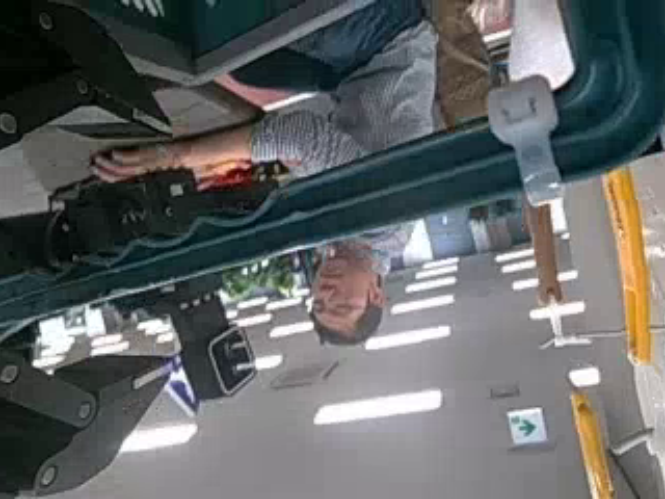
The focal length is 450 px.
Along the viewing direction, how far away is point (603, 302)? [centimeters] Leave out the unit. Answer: 220
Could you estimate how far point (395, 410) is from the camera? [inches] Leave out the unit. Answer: 140
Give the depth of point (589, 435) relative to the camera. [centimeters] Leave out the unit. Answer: 32
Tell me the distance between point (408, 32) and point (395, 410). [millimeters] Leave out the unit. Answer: 3087
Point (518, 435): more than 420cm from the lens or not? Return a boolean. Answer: false
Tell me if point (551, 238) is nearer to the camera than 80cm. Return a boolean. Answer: true
